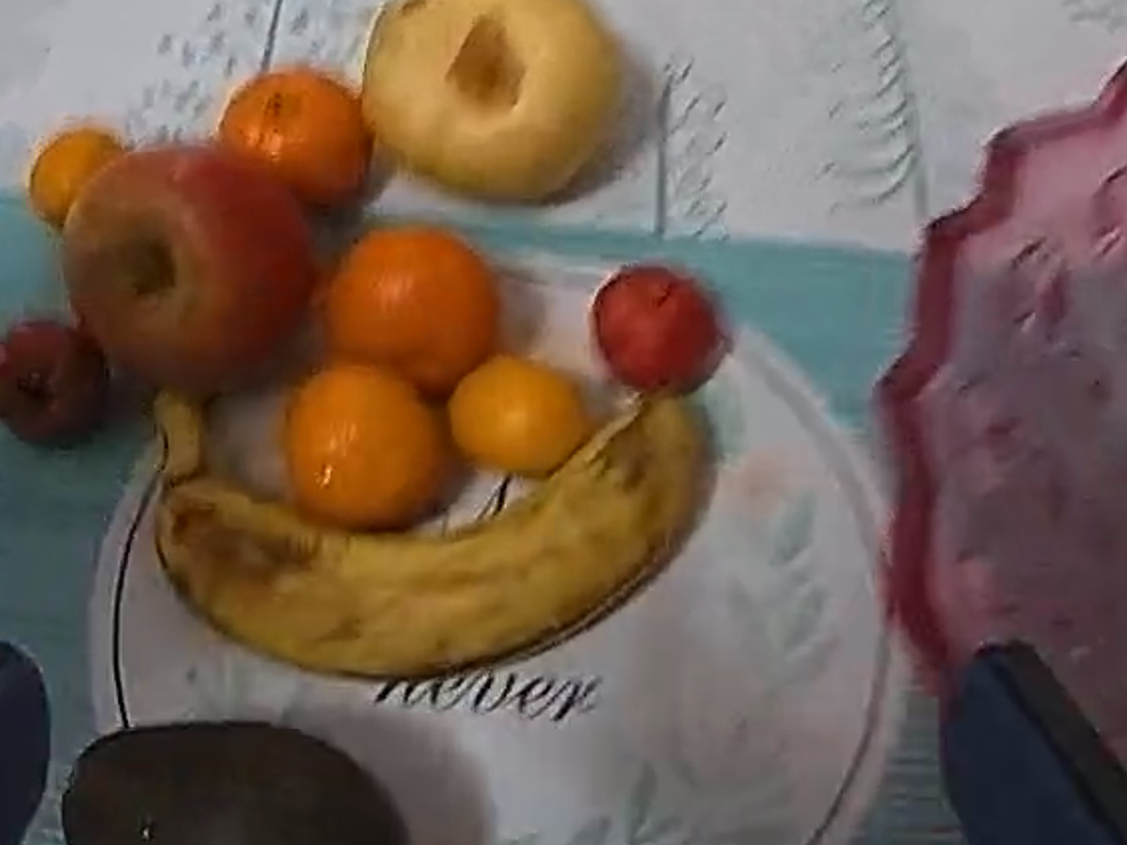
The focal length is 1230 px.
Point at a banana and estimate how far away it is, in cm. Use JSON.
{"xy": [433, 569], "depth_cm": 27.1}
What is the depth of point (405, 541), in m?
0.28
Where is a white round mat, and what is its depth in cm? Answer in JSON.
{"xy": [693, 799], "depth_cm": 26.9}
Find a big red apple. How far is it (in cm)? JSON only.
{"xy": [187, 265], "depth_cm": 28.7}
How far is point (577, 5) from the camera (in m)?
0.33
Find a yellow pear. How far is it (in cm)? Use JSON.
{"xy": [493, 85], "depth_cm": 33.2}
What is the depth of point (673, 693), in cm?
28.3
